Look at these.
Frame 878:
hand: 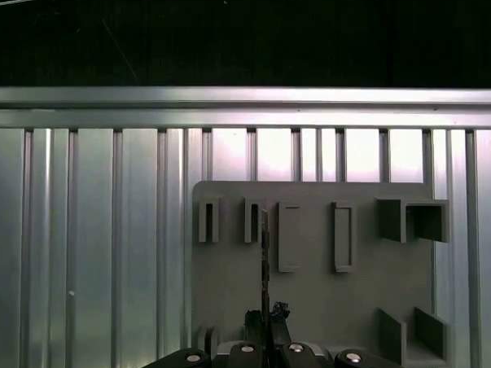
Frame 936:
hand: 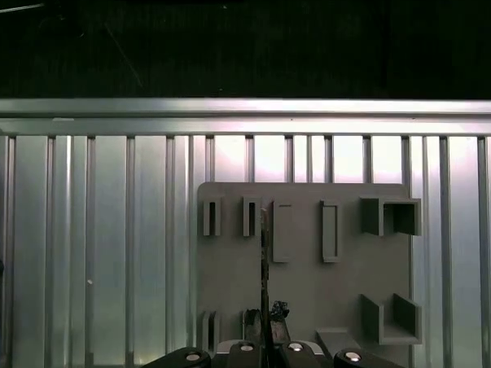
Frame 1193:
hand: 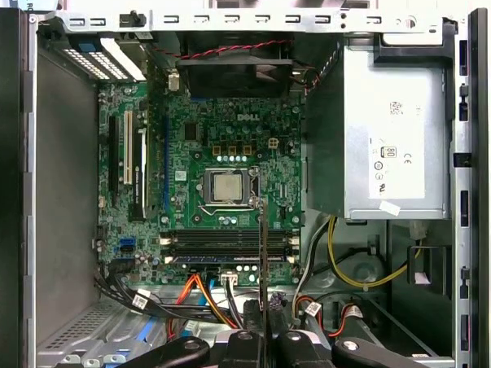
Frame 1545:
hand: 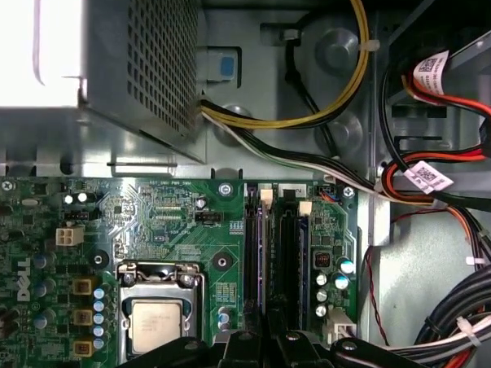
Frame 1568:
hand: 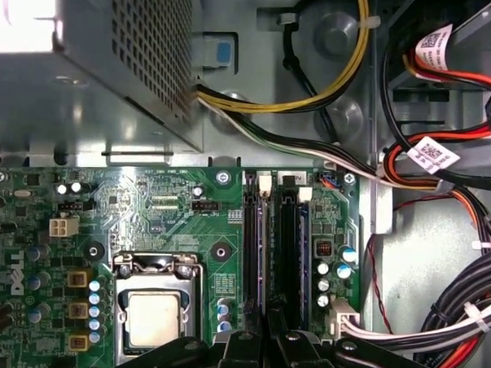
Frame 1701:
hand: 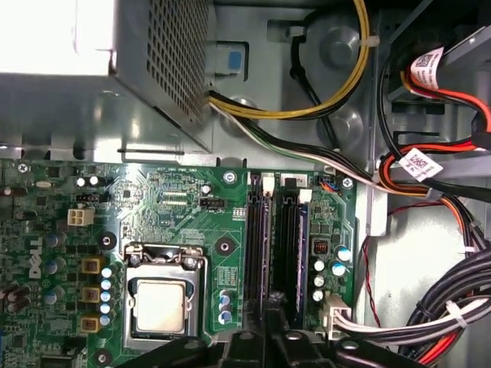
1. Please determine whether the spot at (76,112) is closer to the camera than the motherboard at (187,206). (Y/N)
Y
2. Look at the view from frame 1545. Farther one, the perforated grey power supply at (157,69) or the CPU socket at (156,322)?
I think the CPU socket.
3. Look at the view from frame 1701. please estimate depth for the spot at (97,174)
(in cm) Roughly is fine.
About 20 centimetres from the camera.
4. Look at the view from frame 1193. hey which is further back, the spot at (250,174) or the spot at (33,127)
The spot at (250,174) is farther.
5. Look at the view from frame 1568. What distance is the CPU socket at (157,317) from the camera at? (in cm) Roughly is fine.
About 18 centimetres.
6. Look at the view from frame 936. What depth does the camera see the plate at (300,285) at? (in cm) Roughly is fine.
Somewhere near 31 centimetres.
